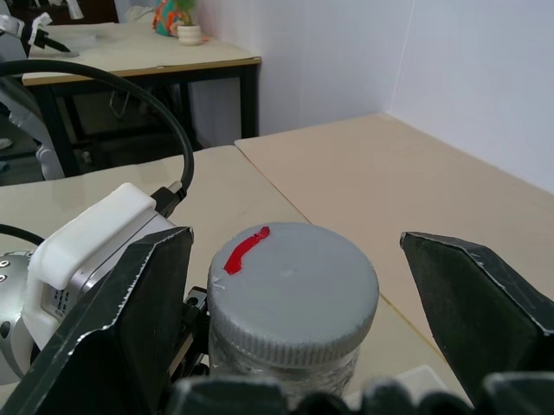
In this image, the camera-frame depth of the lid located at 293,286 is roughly 0.080 meters.
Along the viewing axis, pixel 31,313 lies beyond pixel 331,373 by 0.043 meters.
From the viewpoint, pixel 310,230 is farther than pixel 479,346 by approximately 0.028 meters.
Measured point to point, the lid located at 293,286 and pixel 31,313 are 0.100 meters apart.
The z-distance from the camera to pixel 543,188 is 0.557 meters.
